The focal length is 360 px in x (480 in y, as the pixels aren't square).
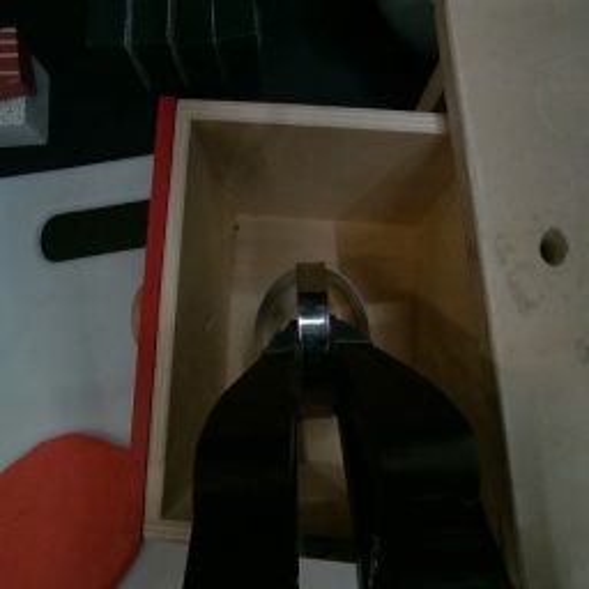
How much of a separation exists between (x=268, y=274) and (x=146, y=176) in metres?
0.09

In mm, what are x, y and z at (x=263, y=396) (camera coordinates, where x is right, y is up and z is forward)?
(-7, -18, 87)

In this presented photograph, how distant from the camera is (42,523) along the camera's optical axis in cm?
18.8

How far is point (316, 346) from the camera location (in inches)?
4.49

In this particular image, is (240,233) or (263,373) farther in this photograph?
(240,233)

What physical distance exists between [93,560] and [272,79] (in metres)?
0.23

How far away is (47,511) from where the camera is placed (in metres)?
0.19

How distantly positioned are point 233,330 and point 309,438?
0.06m

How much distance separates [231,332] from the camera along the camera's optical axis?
0.20 meters

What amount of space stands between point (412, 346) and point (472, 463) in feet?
0.44

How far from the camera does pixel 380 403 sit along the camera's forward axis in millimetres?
82

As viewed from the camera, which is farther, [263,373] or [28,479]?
[28,479]

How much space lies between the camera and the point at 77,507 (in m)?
0.19

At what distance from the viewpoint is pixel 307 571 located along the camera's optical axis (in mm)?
191

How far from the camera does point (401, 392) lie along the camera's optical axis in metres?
0.09

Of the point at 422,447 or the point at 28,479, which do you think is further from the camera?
the point at 28,479

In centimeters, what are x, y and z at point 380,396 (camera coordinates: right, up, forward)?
(2.1, -1.8, 8.4)
